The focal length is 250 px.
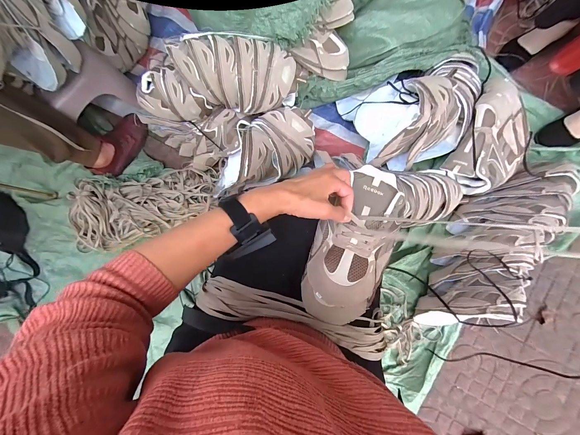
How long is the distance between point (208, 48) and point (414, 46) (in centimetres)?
54.2

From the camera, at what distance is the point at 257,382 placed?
0.185 m

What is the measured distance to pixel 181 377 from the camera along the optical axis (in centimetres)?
18.5

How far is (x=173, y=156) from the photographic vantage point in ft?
2.700

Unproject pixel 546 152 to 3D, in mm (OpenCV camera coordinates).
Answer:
(769, -195, 758)

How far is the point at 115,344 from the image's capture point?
0.640ft

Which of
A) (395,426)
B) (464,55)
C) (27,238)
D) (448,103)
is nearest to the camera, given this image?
(395,426)

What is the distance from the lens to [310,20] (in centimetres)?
58.0

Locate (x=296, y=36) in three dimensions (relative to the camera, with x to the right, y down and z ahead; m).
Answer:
(0.015, -0.415, 0.581)

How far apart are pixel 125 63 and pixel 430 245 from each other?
1091 millimetres

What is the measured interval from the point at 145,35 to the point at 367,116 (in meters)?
0.746

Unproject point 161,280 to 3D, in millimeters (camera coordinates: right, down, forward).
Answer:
(-132, 66, 261)

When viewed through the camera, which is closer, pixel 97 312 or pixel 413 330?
pixel 97 312

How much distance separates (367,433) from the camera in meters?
0.192

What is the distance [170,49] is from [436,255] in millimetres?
862

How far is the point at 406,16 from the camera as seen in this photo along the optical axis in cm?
62.7

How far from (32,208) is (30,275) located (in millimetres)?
212

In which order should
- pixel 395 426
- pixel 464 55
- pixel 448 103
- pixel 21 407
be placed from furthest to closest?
pixel 464 55 > pixel 448 103 > pixel 395 426 > pixel 21 407

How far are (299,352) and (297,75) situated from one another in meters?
0.591

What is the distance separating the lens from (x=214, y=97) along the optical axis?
63.2 cm

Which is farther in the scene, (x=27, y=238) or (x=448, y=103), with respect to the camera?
(x=27, y=238)

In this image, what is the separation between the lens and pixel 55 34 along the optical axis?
1.656ft

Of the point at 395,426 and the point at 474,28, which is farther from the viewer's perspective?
the point at 474,28
